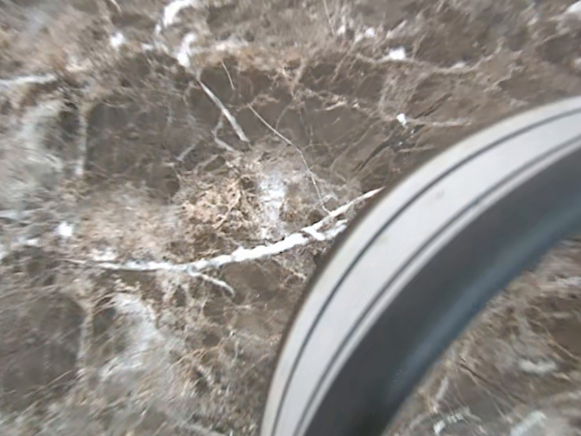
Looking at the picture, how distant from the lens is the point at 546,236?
0.06 metres

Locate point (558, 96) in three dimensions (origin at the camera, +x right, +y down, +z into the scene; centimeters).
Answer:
(13.1, -5.7, 28.6)

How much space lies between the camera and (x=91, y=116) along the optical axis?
32.1cm

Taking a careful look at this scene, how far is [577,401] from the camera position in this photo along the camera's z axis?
0.27m

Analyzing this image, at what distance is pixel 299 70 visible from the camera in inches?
12.08

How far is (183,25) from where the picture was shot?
32.1 centimetres

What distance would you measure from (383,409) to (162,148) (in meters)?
0.27

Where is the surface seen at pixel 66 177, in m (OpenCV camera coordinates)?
(-0.124, -0.022, 0.317)

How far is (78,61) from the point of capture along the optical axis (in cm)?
32.7

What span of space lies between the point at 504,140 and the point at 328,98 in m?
0.23

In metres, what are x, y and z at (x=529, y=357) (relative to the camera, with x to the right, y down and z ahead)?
(0.107, 0.058, 0.271)

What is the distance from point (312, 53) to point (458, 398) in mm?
175

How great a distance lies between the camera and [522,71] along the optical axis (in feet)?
0.95

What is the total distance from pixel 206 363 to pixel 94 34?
7.31 inches

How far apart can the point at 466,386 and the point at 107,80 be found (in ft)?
0.78

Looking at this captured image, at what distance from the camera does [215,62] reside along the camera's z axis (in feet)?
1.03

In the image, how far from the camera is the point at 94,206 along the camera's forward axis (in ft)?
1.02
